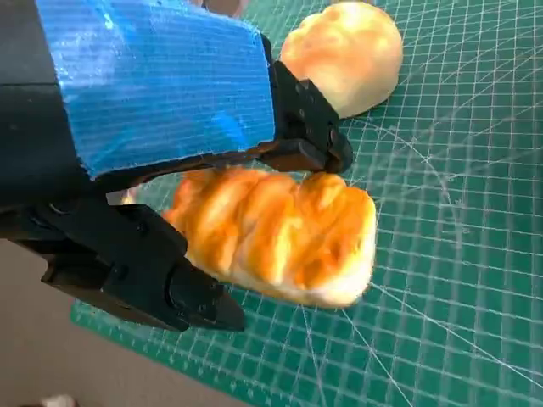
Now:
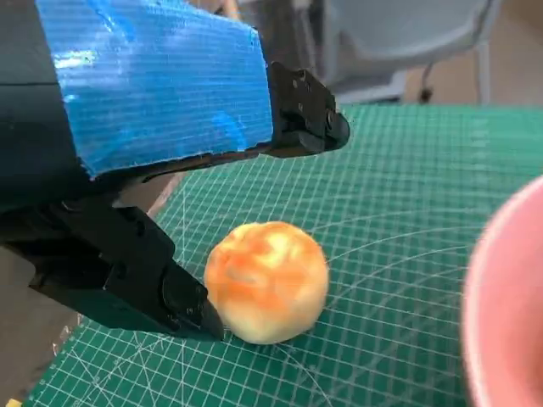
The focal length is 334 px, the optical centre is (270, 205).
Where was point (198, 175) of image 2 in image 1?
[252, 12]
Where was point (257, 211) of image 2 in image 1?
hidden
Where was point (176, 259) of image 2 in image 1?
hidden
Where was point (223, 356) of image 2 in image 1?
hidden
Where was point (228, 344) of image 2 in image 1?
hidden
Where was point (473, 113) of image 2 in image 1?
out of view
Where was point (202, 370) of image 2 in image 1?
hidden
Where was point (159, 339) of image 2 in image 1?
hidden
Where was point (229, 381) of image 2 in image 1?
hidden
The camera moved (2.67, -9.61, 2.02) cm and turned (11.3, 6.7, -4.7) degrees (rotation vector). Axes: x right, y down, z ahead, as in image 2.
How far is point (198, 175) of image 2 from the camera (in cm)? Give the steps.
Same point in image 1: (252, 12)
Lens distortion: small
With the camera's turn undone = (252, 12) rotated by (-11.3, -6.7, 4.7) degrees = (228, 88)
Shift in y = 88 - 175 = -87 px
Pixels from centre = 88 - 205 = -117 px
Depth = (focal length * move down - pixels from centre * move ahead) / shift = (334 * (-9.61) - (-117) * 2.02) / (-87) = (-3209.74 - (-236.34)) / (-87) = -2973.4 / (-87) = 34.2 cm
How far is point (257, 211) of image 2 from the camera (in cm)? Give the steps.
Same point in image 1: hidden, so can't triangulate
Depth by eye ≈ 28.6 cm
